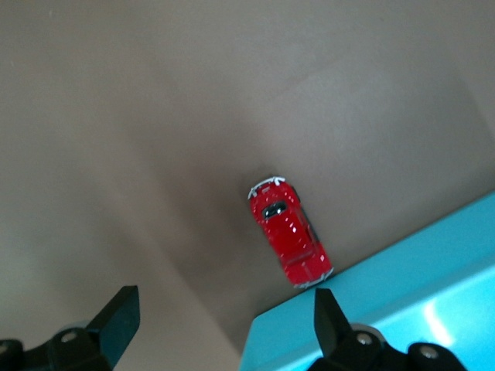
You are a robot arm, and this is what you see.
In its own frame, the gripper should go toward the toy near (x=277, y=210) by 3.7 centimeters to the right and 2.5 centimeters up.
For the fingertips to be even with the toy near (x=277, y=210), the arm must advance 11.3 centimeters.
